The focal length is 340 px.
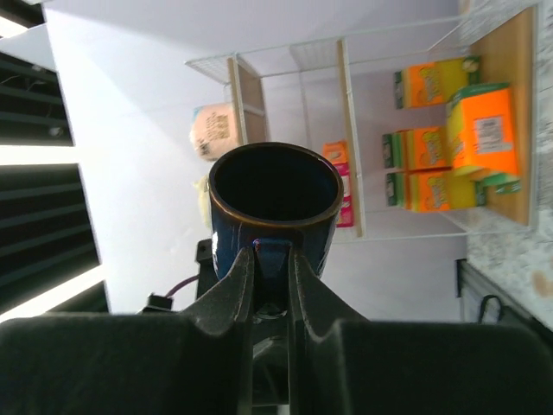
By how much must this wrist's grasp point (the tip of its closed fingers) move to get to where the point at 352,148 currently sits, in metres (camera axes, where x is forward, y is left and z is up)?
(0.354, -0.113, 0.112)

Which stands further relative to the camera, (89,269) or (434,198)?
(89,269)

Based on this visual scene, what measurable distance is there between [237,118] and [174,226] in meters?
0.47

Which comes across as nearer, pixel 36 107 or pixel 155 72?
pixel 155 72

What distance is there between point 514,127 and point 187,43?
0.70m

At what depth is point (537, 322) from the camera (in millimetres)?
497

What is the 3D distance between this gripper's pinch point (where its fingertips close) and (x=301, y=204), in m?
0.05

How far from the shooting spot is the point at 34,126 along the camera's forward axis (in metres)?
2.26

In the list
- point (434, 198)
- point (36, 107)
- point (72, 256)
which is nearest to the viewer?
point (434, 198)

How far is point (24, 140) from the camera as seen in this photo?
2.19 m

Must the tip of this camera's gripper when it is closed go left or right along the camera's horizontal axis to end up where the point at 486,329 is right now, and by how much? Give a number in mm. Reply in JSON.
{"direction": "right", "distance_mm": 22}

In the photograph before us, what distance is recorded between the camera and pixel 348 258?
0.83 metres

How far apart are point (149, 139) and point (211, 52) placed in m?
0.27

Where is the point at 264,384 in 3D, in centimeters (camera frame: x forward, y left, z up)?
(23.3, 0.8, -12.0)

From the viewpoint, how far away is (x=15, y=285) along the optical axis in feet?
6.68

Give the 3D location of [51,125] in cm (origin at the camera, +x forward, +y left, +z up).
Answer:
(239.9, 161.1, 61.1)

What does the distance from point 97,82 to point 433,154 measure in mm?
818

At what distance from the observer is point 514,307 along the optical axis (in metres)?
0.56

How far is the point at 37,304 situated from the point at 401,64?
2.38 m

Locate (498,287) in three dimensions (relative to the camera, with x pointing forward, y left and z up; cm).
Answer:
(61.2, -40.3, -13.9)

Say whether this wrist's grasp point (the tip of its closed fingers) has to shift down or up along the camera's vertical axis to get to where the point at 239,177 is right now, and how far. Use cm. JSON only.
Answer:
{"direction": "up", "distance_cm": 3.7}

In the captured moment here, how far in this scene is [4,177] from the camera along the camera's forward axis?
6.645 ft

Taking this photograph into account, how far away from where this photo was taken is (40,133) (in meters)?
2.31

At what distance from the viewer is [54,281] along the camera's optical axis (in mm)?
2328

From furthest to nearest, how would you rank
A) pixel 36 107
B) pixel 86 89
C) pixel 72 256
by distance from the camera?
1. pixel 72 256
2. pixel 36 107
3. pixel 86 89

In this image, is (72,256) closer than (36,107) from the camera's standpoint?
No

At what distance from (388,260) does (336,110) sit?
0.38 m
